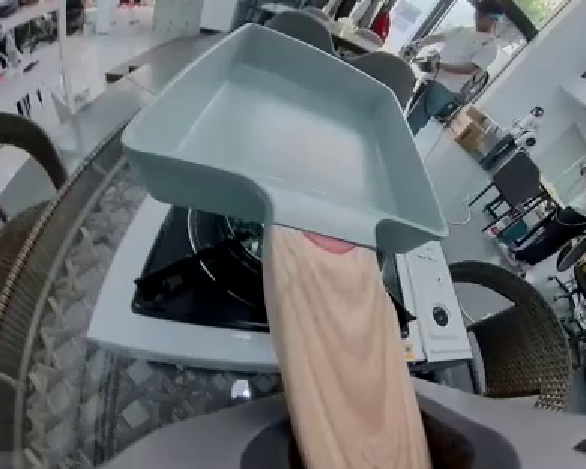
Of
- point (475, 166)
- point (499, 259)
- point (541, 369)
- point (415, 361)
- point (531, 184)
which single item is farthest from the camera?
point (475, 166)

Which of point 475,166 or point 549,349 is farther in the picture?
point 475,166

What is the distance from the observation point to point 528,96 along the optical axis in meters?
2.634

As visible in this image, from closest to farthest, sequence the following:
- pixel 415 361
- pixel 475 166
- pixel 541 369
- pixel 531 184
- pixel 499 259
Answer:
pixel 415 361, pixel 541 369, pixel 531 184, pixel 499 259, pixel 475 166

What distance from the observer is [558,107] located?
2393 millimetres

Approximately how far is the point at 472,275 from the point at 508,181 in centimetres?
172.4

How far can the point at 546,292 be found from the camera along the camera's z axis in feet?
5.002

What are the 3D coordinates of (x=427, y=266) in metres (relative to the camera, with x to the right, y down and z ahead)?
(0.153, 0.036, 0.227)

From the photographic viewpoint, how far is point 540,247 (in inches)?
53.73

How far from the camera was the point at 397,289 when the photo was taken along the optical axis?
198mm

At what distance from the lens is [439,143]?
2816 mm

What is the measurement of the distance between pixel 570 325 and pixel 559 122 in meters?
4.670

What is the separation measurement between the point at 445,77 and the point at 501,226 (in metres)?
1.543

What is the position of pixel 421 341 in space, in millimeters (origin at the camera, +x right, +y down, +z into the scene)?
(111, 98, 167)

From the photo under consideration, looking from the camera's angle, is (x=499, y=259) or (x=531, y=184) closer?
(x=531, y=184)

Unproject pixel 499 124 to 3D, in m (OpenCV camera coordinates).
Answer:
(4.023, -2.535, 3.247)

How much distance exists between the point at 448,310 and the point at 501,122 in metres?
5.573

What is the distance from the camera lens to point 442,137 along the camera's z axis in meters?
3.095

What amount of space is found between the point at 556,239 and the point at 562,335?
2090 millimetres

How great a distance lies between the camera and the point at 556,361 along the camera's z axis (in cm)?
27.0

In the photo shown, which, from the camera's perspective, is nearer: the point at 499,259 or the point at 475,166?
the point at 499,259

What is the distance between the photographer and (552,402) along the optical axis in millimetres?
222

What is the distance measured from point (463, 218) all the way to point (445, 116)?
3408 millimetres
